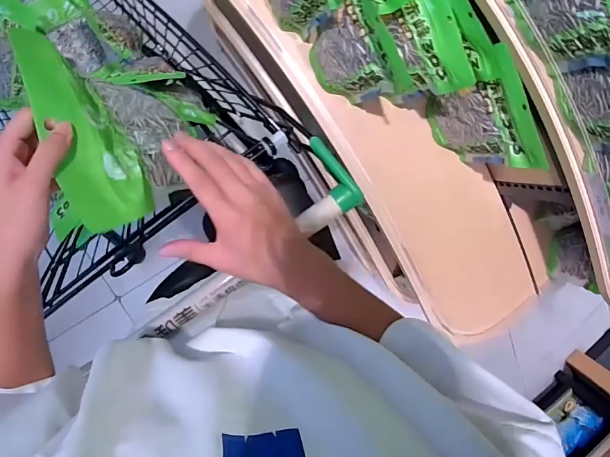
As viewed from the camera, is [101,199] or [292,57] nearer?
[101,199]

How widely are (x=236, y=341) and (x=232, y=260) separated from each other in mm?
78

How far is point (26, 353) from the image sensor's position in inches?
11.44

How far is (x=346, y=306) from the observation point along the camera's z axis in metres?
0.38

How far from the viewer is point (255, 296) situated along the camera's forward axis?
0.51 metres

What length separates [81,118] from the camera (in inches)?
10.98

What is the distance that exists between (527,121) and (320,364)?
44.8 centimetres

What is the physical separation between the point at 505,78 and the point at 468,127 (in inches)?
5.27

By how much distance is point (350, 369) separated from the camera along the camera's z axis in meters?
0.31

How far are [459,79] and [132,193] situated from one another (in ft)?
1.47

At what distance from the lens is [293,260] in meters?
0.36

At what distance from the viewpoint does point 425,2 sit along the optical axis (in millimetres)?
518

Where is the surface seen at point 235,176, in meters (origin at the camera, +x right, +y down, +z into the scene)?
(-0.057, -0.043, 0.349)

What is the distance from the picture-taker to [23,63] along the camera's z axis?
242 mm

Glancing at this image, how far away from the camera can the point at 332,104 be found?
28.11 inches

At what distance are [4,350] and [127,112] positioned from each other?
23.4 cm

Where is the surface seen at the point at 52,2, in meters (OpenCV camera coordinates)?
(-0.521, -0.514, 0.721)

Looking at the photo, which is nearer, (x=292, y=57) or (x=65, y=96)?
(x=65, y=96)

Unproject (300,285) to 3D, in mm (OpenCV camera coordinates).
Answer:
(-3, 48, 359)

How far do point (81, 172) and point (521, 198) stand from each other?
771 mm
